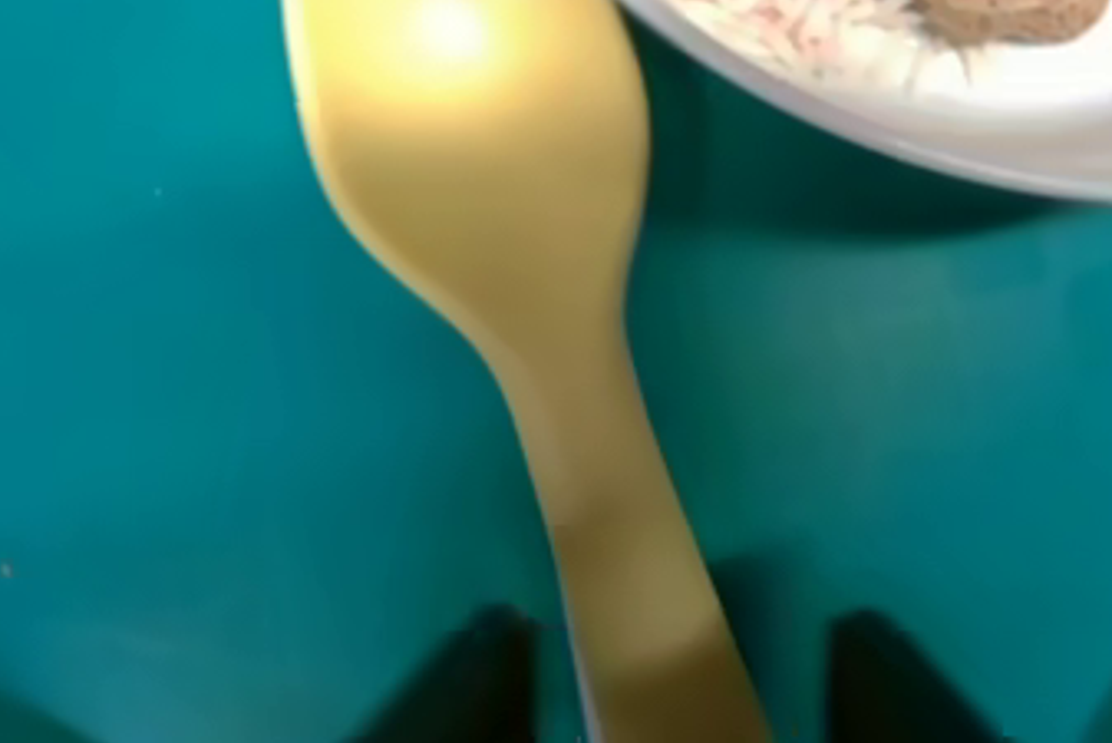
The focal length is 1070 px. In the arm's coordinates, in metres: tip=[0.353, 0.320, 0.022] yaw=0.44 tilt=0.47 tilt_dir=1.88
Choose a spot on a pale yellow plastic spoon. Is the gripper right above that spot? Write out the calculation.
Pale yellow plastic spoon: at (463, 57)
Spot straight below the gripper: (672, 655)
Error right in the image ≈ -0.020 m
Error up in the image ≈ 0.056 m
Image right, in the arm's axes = (cos(yaw), sin(yaw)) = (cos(0.44), sin(0.44)) = (0.905, 0.426)
Image up, in the arm's axes = (-sin(yaw), cos(yaw)) = (-0.426, 0.905)
Move = error right × image right + error up × image up = -0.020 × (0.905, 0.426) + 0.056 × (-0.426, 0.905) = (-0.042, 0.042) m
Target = tip + move = (0.353, 0.320) + (-0.042, 0.042) = (0.311, 0.362) m
Distance to move = √((-0.042)² + 0.042²) = 0.059 m
Lined up (within 0.02 m)? 0.059 ≥ 0.02, so no
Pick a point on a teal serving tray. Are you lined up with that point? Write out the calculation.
Teal serving tray: at (1100, 437)
Spot straight below the gripper: (672, 655)
Error right in the image ≈ 0.051 m
Error up in the image ≈ 0.018 m
Image right, in the arm's axes = (cos(yaw), sin(yaw)) = (cos(0.44), sin(0.44)) = (0.905, 0.426)
Image up, in the arm's axes = (-sin(yaw), cos(yaw)) = (-0.426, 0.905)
Move = error right × image right + error up × image up = 0.051 × (0.905, 0.426) + 0.018 × (-0.426, 0.905) = (0.038, 0.038) m
Target = tip + move = (0.353, 0.320) + (0.038, 0.038) = (0.391, 0.358) m
Distance to move = √(0.038² + 0.038²) = 0.054 m
Lined up (within 0.02 m)? 0.054 ≥ 0.02, so no
